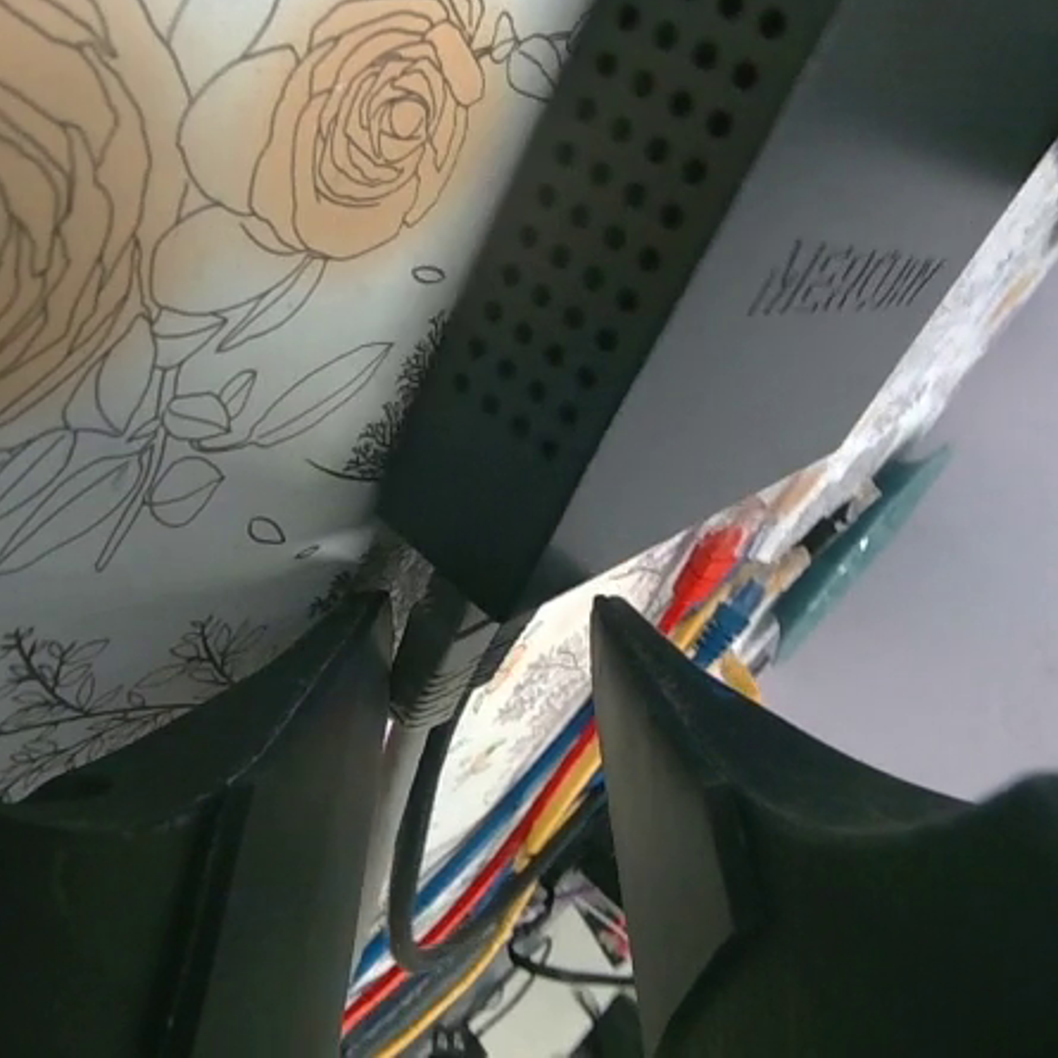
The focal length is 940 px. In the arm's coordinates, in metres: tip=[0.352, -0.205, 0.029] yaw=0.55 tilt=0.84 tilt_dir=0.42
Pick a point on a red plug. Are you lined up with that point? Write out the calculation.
Red plug: pixel (716, 552)
Spot straight below the gripper: (486, 608)
Error right in the image ≈ 0.117 m
Error up in the image ≈ -0.131 m (measured in the arm's xy plane; from this camera angle, the point appears above the landing spot)
Image right, in the arm's axes = (cos(yaw), sin(yaw)) = (cos(0.55), sin(0.55)) = (0.853, 0.523)
Image up, in the arm's axes = (-sin(yaw), cos(yaw)) = (-0.523, 0.853)
Move = error right × image right + error up × image up = 0.117 × (0.853, 0.523) + (-0.131) × (-0.523, 0.853) = (0.168, -0.051) m
New position = tip + move = (0.352, -0.205) + (0.168, -0.051) = (0.520, -0.256) m
Length of the move = √(0.168² + (-0.051)²) = 0.176 m
Lined up (within 0.02 m)? 0.176 ≥ 0.02, so no
